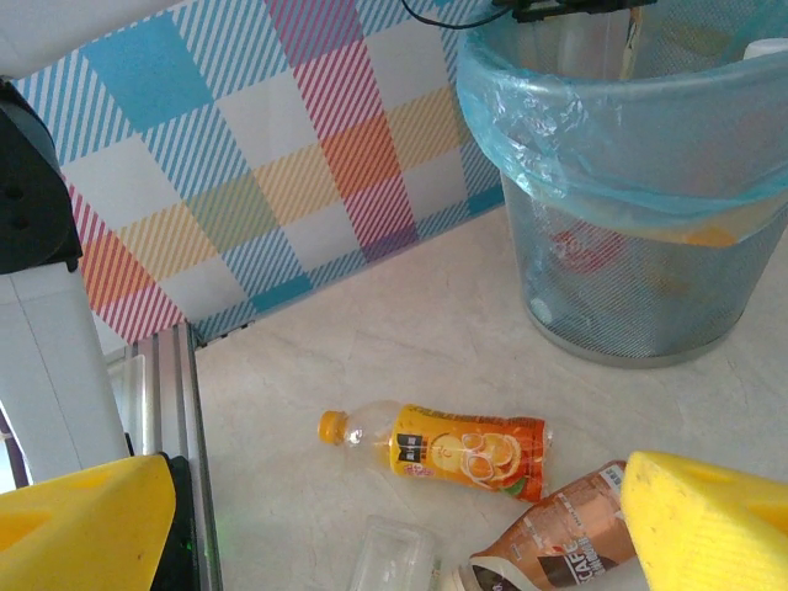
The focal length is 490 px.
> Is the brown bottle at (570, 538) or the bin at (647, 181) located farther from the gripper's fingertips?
The brown bottle
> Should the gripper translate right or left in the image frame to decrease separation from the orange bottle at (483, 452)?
Right
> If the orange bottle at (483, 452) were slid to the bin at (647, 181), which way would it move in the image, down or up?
Up
